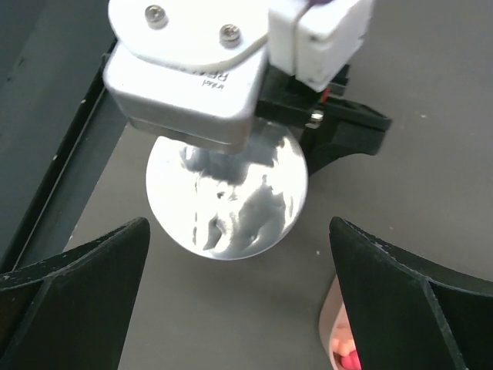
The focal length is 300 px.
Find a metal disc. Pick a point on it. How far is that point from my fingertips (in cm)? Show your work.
Where the fingertips would meet: at (238, 228), depth ≈ 14.9 cm
Metal disc: at (226, 207), depth ≈ 15.7 cm
Ahead = object depth − fingertip depth = 15.7 − 14.9 = 0.8 cm
Right of the fingertips ≈ -0.6 cm
Down from the fingertips ≈ -1.0 cm
Distance = √(ahead² + right² + down²) = √(0.8² + (-0.6)² + (-1.0)²) = 1.4 cm
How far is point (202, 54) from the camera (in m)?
0.074
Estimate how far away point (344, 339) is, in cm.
23.2
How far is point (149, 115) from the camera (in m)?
0.087
